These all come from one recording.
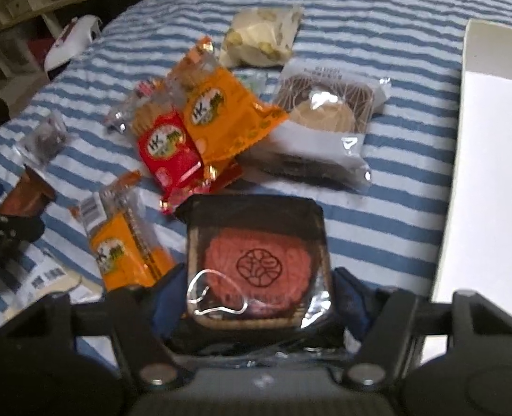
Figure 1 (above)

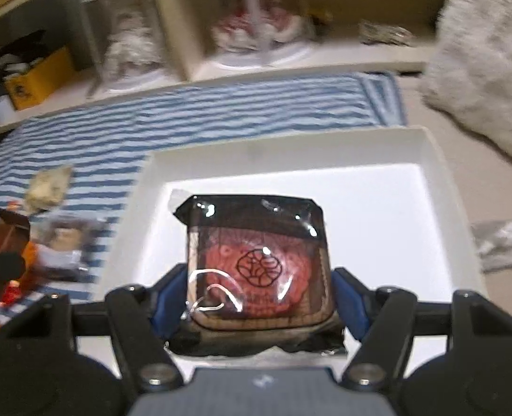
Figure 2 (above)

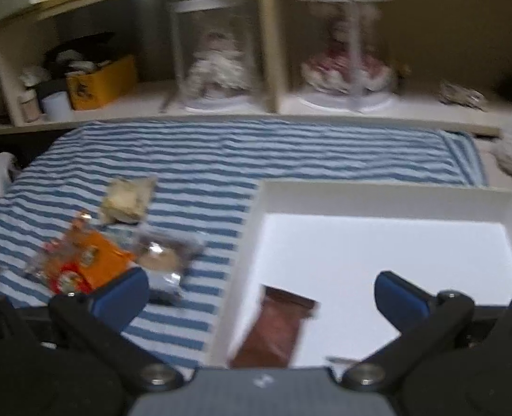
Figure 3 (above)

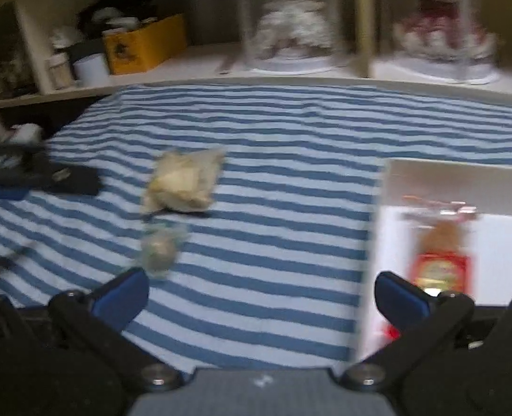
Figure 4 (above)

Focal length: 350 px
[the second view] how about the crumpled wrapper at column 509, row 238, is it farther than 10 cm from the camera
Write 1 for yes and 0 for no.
1

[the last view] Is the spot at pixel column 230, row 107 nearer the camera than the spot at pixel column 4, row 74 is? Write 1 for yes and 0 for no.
1

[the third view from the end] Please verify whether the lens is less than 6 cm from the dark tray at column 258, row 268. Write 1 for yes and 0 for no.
0

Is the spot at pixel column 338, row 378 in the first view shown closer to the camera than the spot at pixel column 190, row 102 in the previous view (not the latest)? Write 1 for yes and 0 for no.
1

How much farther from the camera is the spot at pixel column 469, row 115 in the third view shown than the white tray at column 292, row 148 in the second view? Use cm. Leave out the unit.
17.0

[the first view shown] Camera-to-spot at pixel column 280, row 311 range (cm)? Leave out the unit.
12.0

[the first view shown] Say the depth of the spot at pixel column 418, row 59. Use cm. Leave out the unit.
26.4

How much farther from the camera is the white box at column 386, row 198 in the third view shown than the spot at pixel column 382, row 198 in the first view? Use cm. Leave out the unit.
17.6

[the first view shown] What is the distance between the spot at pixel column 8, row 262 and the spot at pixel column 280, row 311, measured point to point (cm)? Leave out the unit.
24.4

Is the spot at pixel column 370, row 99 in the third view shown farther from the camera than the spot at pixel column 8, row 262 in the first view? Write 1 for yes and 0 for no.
1

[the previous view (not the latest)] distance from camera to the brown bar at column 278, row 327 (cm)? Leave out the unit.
30.5

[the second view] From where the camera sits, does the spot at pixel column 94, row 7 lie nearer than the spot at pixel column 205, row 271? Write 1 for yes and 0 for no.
0

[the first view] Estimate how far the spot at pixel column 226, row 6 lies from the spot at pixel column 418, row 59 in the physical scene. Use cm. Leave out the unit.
23.9

